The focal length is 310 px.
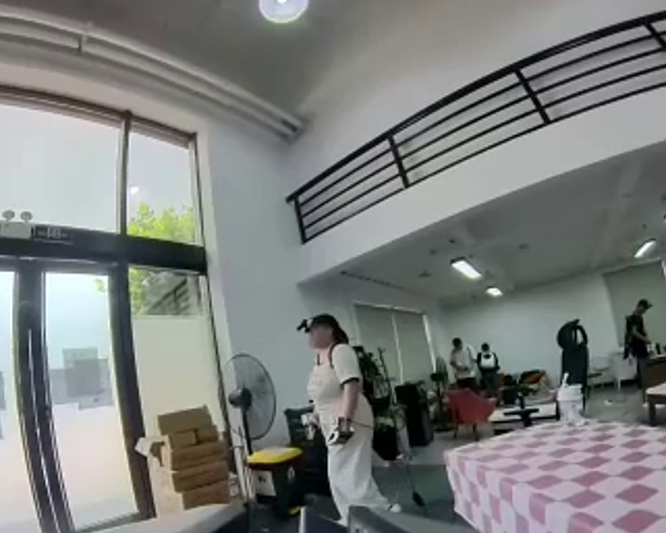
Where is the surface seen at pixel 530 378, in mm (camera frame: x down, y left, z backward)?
(1969, -3955, -5458)

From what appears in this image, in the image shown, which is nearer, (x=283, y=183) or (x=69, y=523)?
(x=69, y=523)

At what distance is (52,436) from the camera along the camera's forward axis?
1604 mm

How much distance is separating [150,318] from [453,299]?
582.1 centimetres

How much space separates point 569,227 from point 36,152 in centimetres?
621.9

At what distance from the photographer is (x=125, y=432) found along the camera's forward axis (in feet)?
6.76

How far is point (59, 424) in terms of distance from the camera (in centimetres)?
169.9

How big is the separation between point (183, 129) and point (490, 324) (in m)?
6.42

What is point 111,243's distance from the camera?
2.67 metres

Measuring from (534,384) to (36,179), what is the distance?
806.6 cm

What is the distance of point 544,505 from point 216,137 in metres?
4.68

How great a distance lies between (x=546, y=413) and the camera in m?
1.84

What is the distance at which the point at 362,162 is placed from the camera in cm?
402.7

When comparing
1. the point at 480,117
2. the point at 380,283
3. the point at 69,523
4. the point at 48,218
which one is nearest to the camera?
the point at 69,523

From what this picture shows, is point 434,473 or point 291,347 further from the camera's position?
point 291,347

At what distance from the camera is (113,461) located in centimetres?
187.8

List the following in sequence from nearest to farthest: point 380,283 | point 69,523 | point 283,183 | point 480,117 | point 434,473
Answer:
point 69,523 < point 434,473 < point 480,117 < point 283,183 < point 380,283

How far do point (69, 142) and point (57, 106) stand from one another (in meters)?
0.52

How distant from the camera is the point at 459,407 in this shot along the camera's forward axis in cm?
459.0

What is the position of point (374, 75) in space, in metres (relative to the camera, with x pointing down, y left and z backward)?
(-2.534, -0.573, -4.099)

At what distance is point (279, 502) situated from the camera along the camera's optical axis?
75.88 inches

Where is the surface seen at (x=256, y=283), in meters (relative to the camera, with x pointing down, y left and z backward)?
(0.172, 0.881, -3.576)
